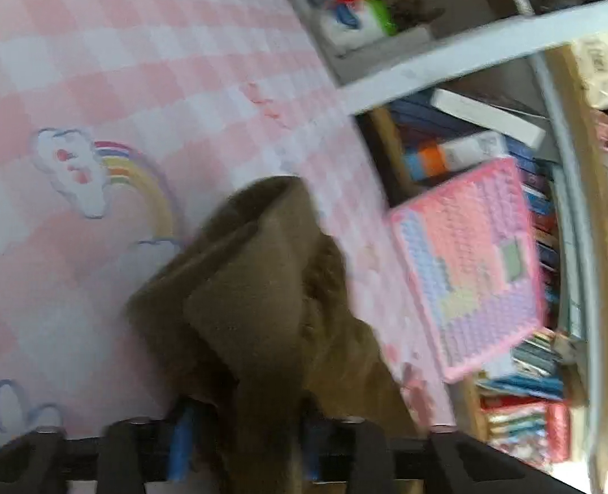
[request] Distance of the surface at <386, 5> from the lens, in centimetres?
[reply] From where the picture was taken, the surface at <386, 5> is about 60.3 centimetres away.
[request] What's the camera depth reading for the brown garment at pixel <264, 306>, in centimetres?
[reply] The estimated depth of the brown garment at pixel <264, 306> from the camera is 11.8 centimetres.
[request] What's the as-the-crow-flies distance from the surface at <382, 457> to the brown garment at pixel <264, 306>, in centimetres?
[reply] The actual distance between the surface at <382, 457> and the brown garment at pixel <264, 306> is close to 5.4 centimetres.
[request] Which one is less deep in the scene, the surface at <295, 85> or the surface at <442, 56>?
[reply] When the surface at <295, 85> and the surface at <442, 56> are compared by distance to the camera, the closer is the surface at <295, 85>.
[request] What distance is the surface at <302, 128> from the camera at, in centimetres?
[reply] The camera is separated from the surface at <302, 128> by 37.0 centimetres.
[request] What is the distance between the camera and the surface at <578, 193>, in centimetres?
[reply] The camera's distance to the surface at <578, 193> comes out to 59.1 centimetres.
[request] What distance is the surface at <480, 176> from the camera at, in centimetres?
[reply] Relative to the camera, the surface at <480, 176> sits at a depth of 53.6 centimetres.
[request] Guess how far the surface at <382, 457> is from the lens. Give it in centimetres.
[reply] The surface at <382, 457> sits 8.1 centimetres from the camera.
